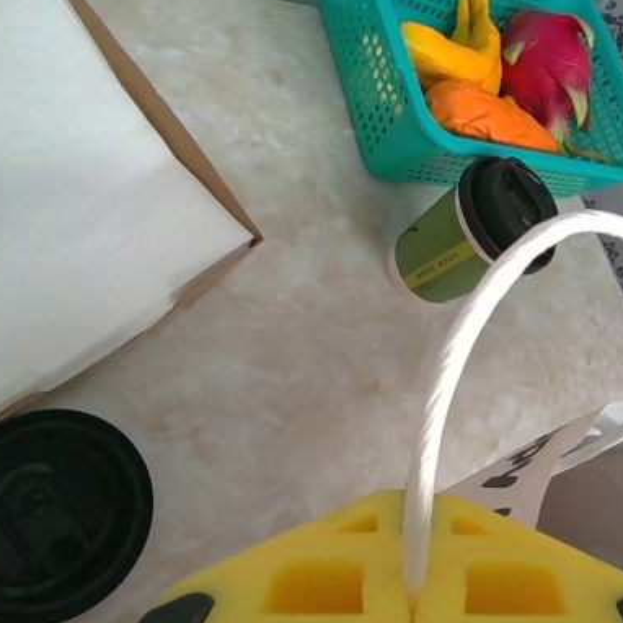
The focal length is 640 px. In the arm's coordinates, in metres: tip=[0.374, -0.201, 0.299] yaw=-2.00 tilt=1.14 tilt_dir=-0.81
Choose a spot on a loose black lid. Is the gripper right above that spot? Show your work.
Loose black lid: at (35, 516)
Spot straight below the gripper: (30, 620)
Offset right in the image ~ -0.008 m
Offset up in the image ~ 0.042 m
Image right, in the arm's axes = (cos(yaw), sin(yaw)) = (cos(-2.00), sin(-2.00)) = (-0.416, -0.909)
Image up, in the arm's axes = (-sin(yaw), cos(yaw)) = (0.909, -0.416)
Move = offset right * image right + offset up * image up = -0.008 * (-0.416, -0.909) + 0.042 * (0.909, -0.416) = (0.042, -0.010) m
Target = tip + move = (0.374, -0.201) + (0.042, -0.010) = (0.416, -0.211) m
Distance to move = sqrt(0.042**2 + (-0.010)**2) = 0.043 m
Lined up (within 0.02 m)? 0.043 >= 0.02, so no
